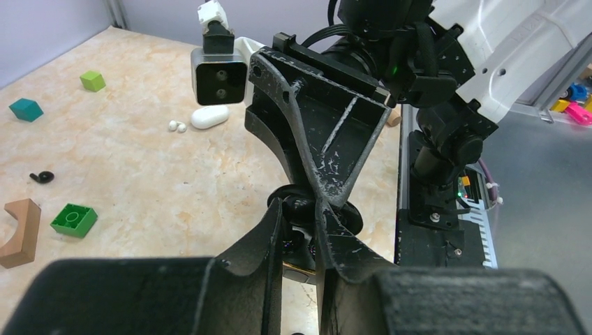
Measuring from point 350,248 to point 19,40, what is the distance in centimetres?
76.3

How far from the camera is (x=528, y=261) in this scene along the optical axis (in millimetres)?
400

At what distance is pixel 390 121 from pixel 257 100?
0.384 metres

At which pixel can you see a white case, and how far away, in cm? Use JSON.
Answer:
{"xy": [209, 116], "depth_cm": 50.9}

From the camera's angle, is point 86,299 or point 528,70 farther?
point 528,70

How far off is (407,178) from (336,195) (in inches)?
14.07

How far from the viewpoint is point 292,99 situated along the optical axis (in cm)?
18.7

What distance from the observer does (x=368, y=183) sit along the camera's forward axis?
46.9 cm

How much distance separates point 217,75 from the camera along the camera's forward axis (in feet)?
0.787

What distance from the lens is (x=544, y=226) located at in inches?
17.45

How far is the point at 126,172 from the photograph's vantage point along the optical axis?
435mm

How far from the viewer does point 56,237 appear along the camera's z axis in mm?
359

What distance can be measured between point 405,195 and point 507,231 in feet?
0.495

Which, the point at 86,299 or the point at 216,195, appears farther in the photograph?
the point at 216,195

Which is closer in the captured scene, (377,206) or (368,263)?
(368,263)

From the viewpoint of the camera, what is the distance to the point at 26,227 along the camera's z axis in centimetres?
34.3

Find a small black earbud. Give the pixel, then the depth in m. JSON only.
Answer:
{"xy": [46, 177], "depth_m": 0.408}

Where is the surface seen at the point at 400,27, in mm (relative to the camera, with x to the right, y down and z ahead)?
(83, -117, 251)

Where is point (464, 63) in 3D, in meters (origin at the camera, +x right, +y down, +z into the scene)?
(0.155, -0.099, 0.284)
